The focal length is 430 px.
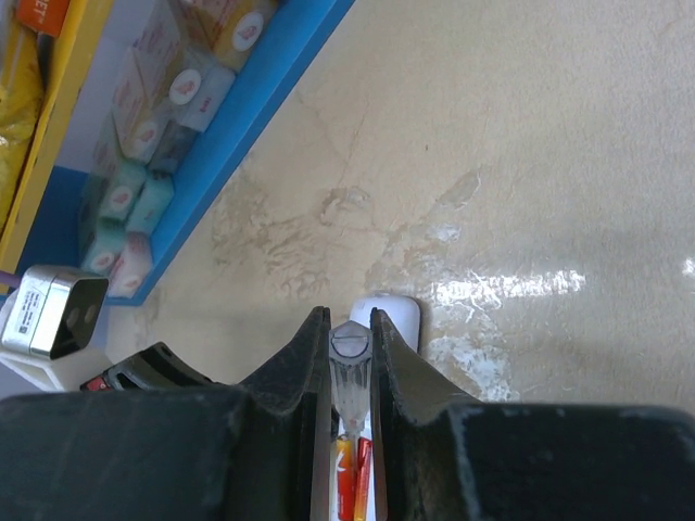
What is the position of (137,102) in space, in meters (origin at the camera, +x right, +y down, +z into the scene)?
(-0.203, -0.153, 0.393)

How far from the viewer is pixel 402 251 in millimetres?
242

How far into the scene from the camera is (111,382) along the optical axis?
204 mm

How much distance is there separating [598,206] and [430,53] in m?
0.13

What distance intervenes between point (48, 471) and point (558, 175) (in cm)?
19.8

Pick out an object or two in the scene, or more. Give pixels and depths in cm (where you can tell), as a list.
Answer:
- batteries (349, 483): 22.0 cm
- clear-handled screwdriver (351, 364)

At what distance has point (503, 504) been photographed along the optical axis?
2.9 cm

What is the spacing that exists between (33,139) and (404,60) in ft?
0.94

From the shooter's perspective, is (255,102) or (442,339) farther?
(255,102)

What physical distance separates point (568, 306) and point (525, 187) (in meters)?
0.06

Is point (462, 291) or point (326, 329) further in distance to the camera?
point (462, 291)

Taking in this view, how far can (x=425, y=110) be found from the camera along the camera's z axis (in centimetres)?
24.2

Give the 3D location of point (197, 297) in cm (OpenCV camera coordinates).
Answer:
(-15.4, 3.0, 41.3)

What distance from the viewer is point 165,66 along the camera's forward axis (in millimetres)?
354

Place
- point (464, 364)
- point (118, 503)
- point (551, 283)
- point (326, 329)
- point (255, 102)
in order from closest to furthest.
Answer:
point (118, 503) → point (326, 329) → point (551, 283) → point (464, 364) → point (255, 102)

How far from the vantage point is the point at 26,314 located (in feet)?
0.64

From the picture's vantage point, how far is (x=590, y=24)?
183 millimetres

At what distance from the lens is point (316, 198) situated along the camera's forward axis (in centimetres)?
30.1
